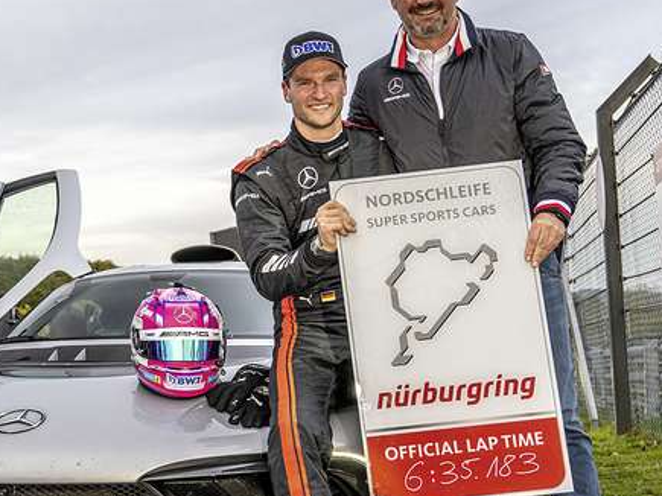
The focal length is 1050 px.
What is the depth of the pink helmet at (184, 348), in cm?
322.9
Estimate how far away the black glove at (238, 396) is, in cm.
309.8
